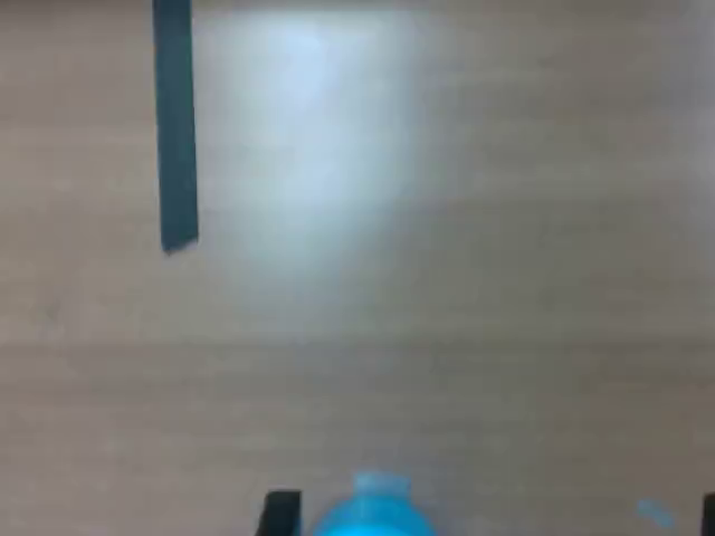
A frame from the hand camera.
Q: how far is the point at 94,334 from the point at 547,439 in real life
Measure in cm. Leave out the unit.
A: 28.1
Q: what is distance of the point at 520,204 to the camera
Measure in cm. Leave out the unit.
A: 40.3
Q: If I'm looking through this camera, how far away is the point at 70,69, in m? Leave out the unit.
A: 0.420
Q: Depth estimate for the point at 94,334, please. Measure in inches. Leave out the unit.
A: 16.7
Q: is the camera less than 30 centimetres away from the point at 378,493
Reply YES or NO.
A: NO
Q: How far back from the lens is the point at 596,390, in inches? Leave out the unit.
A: 15.8
